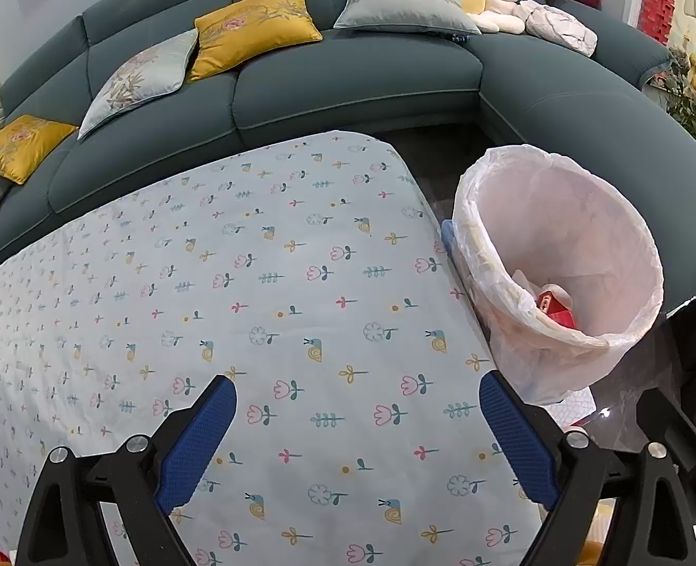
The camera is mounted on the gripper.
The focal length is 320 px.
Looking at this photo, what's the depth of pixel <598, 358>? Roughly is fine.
20 cm
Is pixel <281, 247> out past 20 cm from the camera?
Yes
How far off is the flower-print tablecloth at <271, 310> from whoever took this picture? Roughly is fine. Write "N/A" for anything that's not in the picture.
27 cm
